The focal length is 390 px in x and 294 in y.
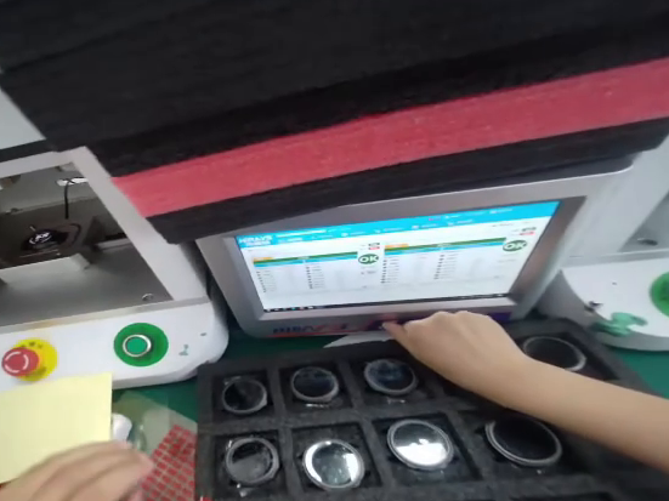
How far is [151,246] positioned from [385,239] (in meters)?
0.188

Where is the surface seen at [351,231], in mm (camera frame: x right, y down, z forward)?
(10, -19, 305)

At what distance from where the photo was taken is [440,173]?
10.36 inches

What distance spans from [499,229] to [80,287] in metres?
0.424

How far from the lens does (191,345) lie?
14.44 inches

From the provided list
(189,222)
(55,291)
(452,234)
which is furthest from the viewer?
(55,291)

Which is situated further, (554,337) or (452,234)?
(554,337)

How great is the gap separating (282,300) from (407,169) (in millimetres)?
193

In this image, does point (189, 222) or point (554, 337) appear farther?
point (554, 337)

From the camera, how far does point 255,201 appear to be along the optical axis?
0.241 meters

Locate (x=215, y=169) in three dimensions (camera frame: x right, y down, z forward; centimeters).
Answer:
(-6.5, -5.9, 20.5)

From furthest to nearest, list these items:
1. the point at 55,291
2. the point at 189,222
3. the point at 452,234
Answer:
the point at 55,291 → the point at 452,234 → the point at 189,222

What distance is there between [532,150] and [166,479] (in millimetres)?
427

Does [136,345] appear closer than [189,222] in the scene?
No

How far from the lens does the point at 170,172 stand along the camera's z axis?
199 mm

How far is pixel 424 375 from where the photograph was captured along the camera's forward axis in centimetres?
37.3

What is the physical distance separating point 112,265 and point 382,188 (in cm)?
34.2

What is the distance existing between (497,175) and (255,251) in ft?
0.561

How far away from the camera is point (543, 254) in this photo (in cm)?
35.3

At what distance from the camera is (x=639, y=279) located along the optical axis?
0.414m

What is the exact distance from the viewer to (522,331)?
422 millimetres

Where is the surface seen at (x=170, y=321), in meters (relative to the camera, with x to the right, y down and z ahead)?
(-0.167, 0.098, 0.370)

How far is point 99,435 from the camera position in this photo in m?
0.297
